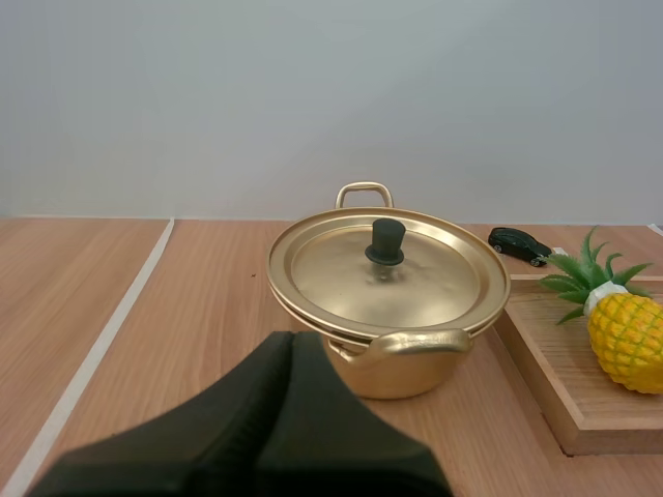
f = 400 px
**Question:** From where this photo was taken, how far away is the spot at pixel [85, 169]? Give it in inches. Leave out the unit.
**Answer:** 18

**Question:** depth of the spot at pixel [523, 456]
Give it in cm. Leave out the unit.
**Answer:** 24

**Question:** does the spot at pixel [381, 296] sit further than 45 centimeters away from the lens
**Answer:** No.

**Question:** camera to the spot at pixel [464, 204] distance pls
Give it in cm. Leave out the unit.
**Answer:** 50

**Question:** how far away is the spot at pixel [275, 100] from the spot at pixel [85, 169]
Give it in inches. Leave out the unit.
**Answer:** 9

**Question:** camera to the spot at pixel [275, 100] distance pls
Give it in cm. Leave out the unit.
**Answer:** 42

